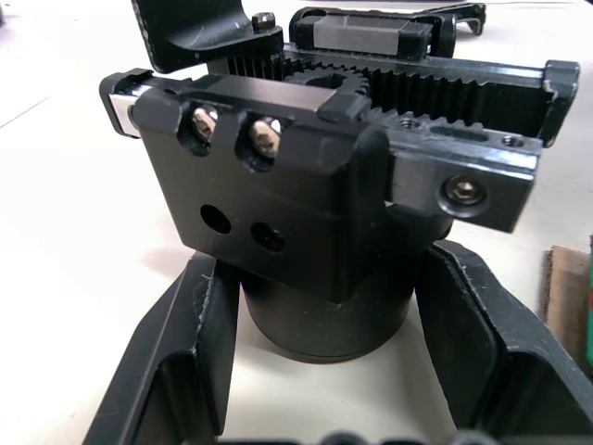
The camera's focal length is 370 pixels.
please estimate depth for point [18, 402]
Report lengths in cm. 8.6
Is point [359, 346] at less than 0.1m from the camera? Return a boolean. true
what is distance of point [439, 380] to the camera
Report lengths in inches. 3.1
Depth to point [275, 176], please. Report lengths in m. 0.052
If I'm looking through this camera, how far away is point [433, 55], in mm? 74
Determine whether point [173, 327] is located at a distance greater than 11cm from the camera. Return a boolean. false
